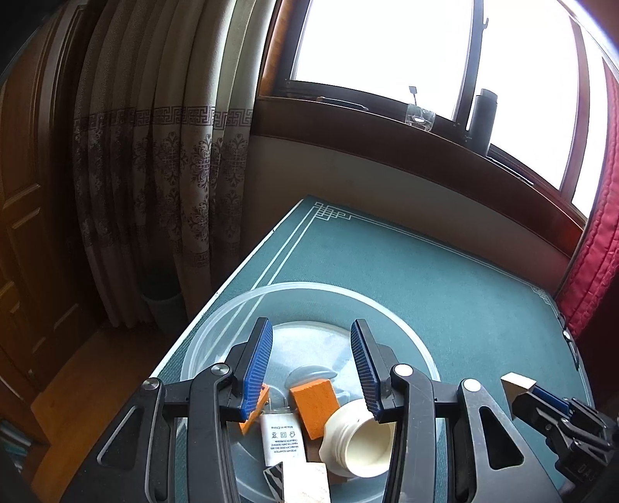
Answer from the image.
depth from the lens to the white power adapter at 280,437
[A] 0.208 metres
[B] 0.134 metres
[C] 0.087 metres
B
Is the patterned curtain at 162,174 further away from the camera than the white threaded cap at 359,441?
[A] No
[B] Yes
B
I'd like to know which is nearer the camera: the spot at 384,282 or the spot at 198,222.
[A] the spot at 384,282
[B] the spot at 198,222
A
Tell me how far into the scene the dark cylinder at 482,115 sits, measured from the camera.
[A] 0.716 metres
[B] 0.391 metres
B
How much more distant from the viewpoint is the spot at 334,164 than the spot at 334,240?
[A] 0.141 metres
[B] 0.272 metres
A
